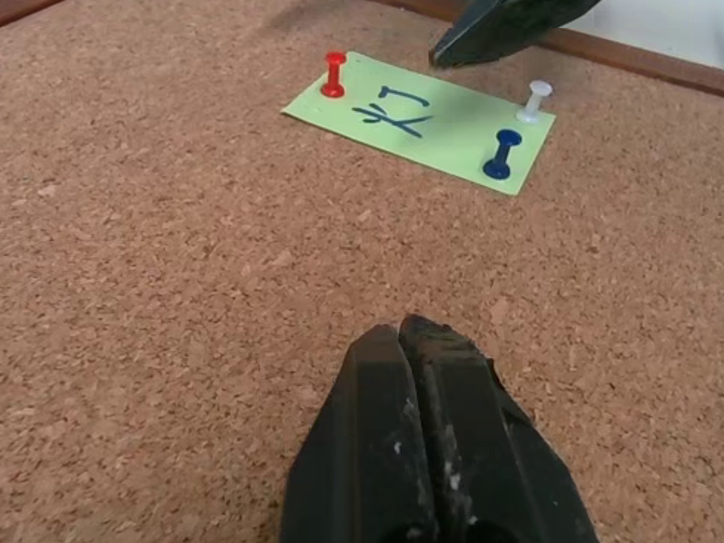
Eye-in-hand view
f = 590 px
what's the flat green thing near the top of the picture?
It's a piece of light-green paper with a handwritten character on it.
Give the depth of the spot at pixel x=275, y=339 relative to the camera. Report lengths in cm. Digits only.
11.3
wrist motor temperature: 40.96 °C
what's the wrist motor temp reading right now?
The wrist motor temperature reads 40.96 °C.
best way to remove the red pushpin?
grip the head, pull straight out, mind the point
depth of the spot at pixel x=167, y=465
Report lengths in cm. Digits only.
9.3
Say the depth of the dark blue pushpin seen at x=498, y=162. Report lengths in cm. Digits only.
16.0
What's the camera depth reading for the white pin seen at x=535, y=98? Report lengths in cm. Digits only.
17.6
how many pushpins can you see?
three pushpins
